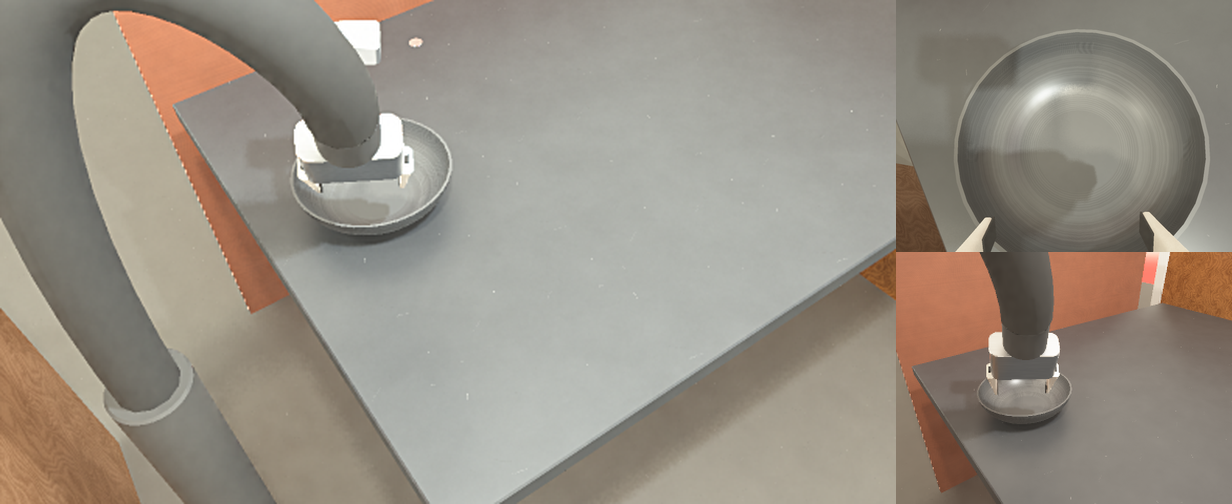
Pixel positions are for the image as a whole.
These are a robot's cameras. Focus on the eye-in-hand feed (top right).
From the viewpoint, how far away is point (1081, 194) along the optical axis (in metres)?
0.227

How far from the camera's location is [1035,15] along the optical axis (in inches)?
11.29

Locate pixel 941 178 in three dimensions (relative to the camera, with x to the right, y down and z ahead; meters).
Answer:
(-0.119, 0.051, 0.244)

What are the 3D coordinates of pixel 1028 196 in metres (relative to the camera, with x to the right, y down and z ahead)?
(-0.032, 0.063, 0.224)

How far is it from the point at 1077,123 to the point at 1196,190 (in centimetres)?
11.6

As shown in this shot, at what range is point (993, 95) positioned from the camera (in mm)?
227

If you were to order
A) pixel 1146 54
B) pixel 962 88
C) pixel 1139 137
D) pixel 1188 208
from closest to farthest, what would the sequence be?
pixel 1188 208
pixel 1146 54
pixel 1139 137
pixel 962 88

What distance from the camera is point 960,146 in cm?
20.1

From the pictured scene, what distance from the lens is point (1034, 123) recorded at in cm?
24.7

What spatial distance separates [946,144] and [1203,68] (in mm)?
271

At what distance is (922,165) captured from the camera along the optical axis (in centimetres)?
24.9

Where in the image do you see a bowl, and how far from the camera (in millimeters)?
(1081, 145), 239 millimeters

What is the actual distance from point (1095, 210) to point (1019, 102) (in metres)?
0.121

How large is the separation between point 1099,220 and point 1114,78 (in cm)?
13.0

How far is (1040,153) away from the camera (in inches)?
9.43

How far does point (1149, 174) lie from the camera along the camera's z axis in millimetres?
219

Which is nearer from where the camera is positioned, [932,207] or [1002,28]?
[932,207]

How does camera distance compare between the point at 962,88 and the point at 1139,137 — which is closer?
the point at 1139,137
